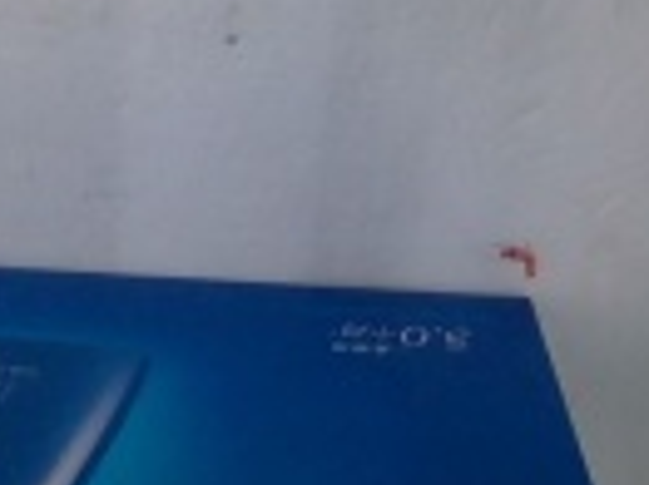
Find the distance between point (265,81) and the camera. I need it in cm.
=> ~26.7 cm
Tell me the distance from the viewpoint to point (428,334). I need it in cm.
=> ~25.9 cm
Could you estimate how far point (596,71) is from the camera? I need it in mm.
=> ~263 mm
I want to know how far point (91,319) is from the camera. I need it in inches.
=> ~10.2 in
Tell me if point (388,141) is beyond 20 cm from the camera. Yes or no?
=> yes
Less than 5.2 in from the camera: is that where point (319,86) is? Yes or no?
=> no
